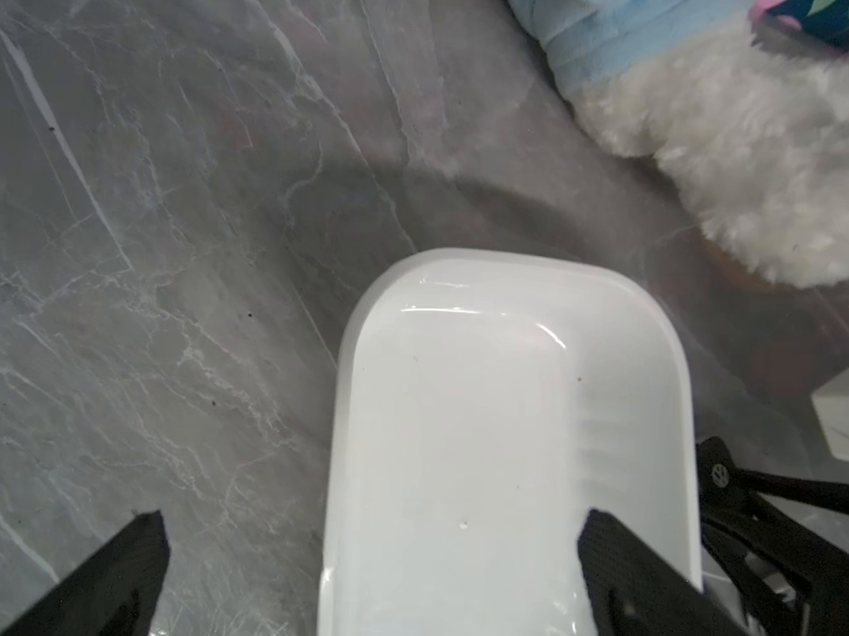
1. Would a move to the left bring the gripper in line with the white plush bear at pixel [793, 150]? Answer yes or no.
no
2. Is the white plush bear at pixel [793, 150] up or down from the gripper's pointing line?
up
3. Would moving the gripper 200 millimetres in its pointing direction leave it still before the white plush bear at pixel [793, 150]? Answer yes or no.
no
